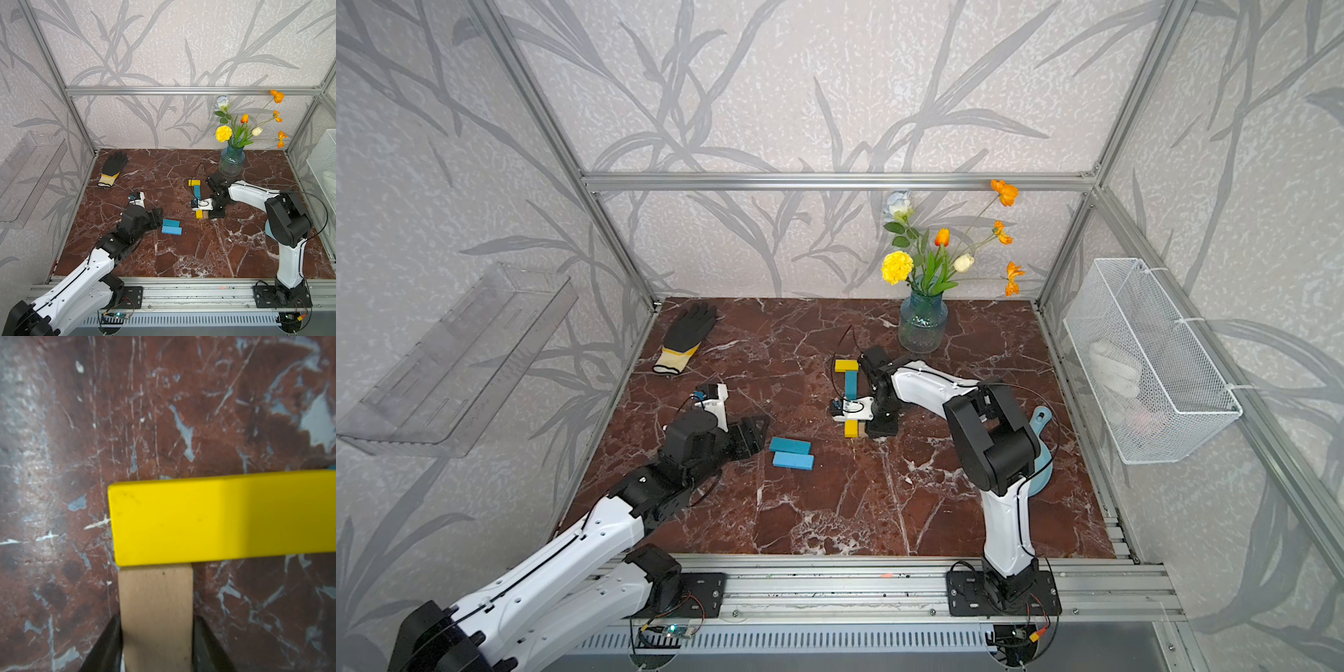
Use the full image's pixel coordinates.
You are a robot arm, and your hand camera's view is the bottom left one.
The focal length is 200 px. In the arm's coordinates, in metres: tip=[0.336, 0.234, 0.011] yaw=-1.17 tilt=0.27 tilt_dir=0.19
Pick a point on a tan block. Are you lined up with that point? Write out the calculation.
Tan block: at (156, 592)
Where the gripper would land: (157, 623)
Gap right in the picture: about 0.000 m
Gap up in the picture: about 0.022 m
Picture right, in the arm's axes = (cos(yaw), sin(yaw)) = (cos(-1.17), sin(-1.17)) = (0.390, -0.921)
Picture up, in the arm's axes = (-sin(yaw), cos(yaw)) = (0.921, 0.390)
Move = gap right * picture right + gap up * picture up = 0.000 * (0.390, -0.921) + 0.022 * (0.921, 0.390) = (0.020, 0.009) m
Target = tip + move = (0.336, 0.234) + (0.020, 0.009) = (0.356, 0.243) m
Length of the move = sqrt(0.020^2 + 0.009^2) = 0.022 m
Lined up (within 0.02 m)? 0.022 >= 0.02, so no
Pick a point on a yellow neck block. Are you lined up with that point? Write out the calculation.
Yellow neck block: at (230, 517)
Where the gripper would land: (157, 623)
Gap right in the picture: about 0.027 m
Gap up in the picture: about 0.051 m
Picture right, in the arm's axes = (cos(yaw), sin(yaw)) = (cos(-1.17), sin(-1.17)) = (0.390, -0.921)
Picture up, in the arm's axes = (-sin(yaw), cos(yaw)) = (0.921, 0.390)
Move = gap right * picture right + gap up * picture up = 0.027 * (0.390, -0.921) + 0.051 * (0.921, 0.390) = (0.058, -0.005) m
Target = tip + move = (0.336, 0.234) + (0.058, -0.005) = (0.394, 0.229) m
Length of the move = sqrt(0.058^2 + (-0.005)^2) = 0.058 m
Lined up (within 0.02 m)? 0.058 >= 0.02, so no
